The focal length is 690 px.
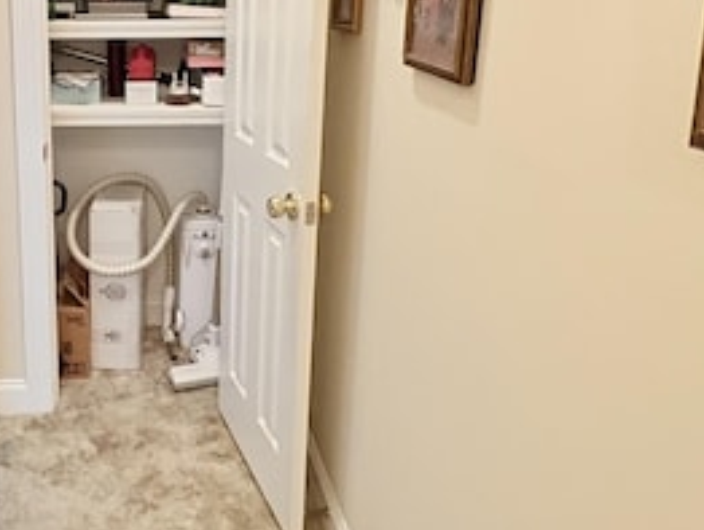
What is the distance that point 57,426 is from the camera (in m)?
2.32

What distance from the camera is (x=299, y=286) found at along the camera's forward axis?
1748mm

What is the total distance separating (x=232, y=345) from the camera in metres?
2.33

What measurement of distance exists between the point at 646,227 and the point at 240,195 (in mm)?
1397

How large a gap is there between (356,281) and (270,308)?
0.97 feet

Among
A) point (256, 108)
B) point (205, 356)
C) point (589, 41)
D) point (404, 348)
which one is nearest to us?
point (589, 41)

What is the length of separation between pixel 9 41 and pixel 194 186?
105 centimetres

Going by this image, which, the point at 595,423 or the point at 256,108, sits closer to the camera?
the point at 595,423

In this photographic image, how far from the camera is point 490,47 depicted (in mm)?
1156

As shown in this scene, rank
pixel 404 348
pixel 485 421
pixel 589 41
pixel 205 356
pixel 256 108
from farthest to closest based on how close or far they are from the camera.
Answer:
pixel 205 356 > pixel 256 108 > pixel 404 348 > pixel 485 421 > pixel 589 41

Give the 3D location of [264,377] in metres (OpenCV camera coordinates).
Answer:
(-0.27, 0.31, 2.06)

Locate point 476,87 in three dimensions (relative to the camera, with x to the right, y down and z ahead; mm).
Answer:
(192, -299, 1206)

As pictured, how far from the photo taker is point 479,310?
4.13ft

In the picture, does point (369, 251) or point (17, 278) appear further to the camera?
point (17, 278)

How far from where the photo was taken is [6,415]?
2.32 m

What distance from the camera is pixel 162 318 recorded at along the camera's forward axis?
2.96 meters

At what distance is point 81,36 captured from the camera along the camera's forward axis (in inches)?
83.6

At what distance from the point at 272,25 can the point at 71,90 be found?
0.96 m

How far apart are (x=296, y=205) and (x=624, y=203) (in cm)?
88

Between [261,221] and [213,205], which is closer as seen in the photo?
[261,221]

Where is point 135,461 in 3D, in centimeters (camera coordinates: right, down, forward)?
(-70, 61, 224)

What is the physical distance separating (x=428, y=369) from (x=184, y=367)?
1464mm

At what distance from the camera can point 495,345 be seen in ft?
4.02
